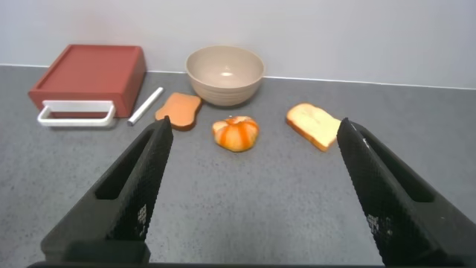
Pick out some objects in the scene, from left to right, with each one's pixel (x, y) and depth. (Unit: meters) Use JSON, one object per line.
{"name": "red box", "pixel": [115, 74], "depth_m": 0.585}
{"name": "white marker", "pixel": [141, 110], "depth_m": 0.587}
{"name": "brown toast slice", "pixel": [182, 109], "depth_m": 0.586}
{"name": "beige bowl", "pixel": [221, 75], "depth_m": 0.682}
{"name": "orange striped bread bun", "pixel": [236, 133], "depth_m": 0.515}
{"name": "yellow bread slice", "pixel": [312, 122], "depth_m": 0.588}

